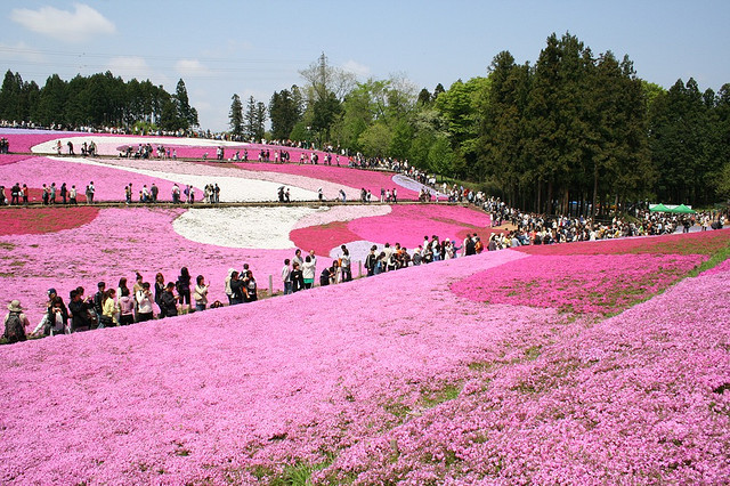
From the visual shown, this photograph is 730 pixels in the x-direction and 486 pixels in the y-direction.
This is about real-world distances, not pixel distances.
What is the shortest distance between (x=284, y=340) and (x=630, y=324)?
8458 mm

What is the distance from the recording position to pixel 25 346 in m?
14.4

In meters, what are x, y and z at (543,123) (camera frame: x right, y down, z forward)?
(19.44, -12.98, 57.25)

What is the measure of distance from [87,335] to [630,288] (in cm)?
1627

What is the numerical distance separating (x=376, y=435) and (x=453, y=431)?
134cm

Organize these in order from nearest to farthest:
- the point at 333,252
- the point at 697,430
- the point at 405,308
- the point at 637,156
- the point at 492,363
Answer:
the point at 697,430
the point at 492,363
the point at 405,308
the point at 333,252
the point at 637,156

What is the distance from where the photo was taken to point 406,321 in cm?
1498

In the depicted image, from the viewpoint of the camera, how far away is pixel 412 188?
65.9 m

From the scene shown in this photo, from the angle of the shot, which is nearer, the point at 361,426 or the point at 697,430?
the point at 697,430

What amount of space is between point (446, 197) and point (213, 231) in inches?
1218

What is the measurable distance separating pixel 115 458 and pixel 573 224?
4401 centimetres

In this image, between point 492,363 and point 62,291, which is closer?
point 492,363

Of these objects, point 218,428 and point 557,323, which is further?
point 557,323

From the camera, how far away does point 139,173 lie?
4922 cm

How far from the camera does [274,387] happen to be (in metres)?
10.8

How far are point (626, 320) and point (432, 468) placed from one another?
265 inches

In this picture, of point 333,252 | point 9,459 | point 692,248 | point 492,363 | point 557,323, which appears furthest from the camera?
point 333,252

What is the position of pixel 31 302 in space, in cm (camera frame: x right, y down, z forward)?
(-1375, 247, 2166)

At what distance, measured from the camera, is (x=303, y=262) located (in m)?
22.7

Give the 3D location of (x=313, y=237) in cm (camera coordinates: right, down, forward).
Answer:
(-383, -38, 3875)

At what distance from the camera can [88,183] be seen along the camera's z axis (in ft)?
143

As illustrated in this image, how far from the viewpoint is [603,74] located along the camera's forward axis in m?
56.6

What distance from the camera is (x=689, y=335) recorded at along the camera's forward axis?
893 cm
